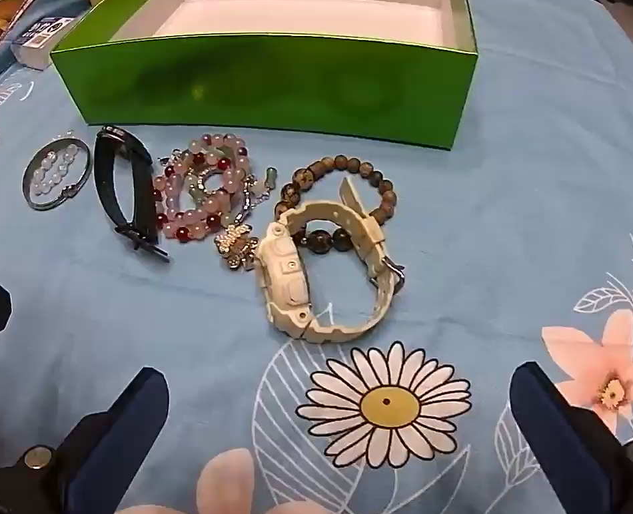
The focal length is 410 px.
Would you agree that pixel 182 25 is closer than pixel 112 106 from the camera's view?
No

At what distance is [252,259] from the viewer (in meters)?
0.211

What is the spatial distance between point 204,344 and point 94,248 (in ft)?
0.320

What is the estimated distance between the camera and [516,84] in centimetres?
28.0

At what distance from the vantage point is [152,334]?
19.4 cm

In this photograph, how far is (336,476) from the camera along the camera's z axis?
158 mm

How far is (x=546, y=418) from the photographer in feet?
0.272

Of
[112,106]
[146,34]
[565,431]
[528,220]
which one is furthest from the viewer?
[146,34]

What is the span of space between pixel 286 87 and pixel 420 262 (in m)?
0.125

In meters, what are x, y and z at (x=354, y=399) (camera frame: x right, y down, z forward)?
(0.016, 0.063, 0.174)

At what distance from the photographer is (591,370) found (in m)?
0.171

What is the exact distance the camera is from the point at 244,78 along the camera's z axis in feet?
0.730

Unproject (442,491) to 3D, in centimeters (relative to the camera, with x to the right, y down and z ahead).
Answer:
(5.3, 10.3, 15.1)

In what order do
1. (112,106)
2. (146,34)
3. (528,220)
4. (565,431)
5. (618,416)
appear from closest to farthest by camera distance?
(565,431), (618,416), (528,220), (112,106), (146,34)

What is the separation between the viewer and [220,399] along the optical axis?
177mm

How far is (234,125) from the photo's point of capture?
25.9 centimetres

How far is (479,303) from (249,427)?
0.413 ft

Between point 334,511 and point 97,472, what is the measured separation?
11.5 centimetres

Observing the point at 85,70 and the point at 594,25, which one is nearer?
the point at 85,70

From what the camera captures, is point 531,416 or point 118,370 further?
point 118,370

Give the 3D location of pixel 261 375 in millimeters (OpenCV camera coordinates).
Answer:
(-25, 54, 182)

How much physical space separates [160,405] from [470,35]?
0.229 meters

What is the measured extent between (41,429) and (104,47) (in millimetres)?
225
